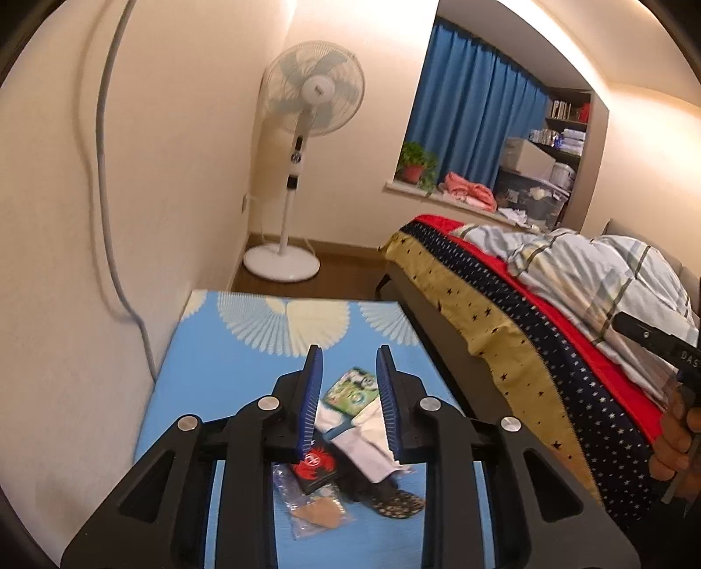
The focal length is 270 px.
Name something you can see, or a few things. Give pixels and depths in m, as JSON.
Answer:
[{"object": "dark flowered wrapper", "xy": [394, 503], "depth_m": 0.235}, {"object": "green printed wrapper", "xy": [350, 389], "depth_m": 0.382}, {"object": "white standing fan", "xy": [302, 144], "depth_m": 1.077}, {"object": "blue patterned table", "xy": [210, 377], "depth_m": 0.335}, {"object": "bed", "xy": [547, 350], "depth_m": 0.450}]

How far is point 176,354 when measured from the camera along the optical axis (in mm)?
340

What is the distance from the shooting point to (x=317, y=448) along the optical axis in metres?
0.265

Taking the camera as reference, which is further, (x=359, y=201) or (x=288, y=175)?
(x=359, y=201)

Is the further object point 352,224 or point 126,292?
point 352,224

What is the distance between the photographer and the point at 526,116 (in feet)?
6.367

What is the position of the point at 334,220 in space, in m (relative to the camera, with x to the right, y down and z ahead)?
(-0.093, -0.380, 1.539)

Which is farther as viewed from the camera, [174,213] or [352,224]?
[352,224]

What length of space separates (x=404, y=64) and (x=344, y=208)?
949 millimetres

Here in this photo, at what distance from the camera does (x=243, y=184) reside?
39.54 inches

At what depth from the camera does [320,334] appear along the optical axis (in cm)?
48.8

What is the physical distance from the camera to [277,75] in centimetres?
78.8

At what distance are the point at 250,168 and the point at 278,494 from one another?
1253 mm

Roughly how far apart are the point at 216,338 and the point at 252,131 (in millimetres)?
911

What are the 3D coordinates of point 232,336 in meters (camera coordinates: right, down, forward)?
(-0.201, 0.085, 0.422)

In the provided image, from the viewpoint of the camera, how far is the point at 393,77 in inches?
45.07

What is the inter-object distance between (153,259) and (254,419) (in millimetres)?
325

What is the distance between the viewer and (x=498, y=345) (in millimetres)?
581
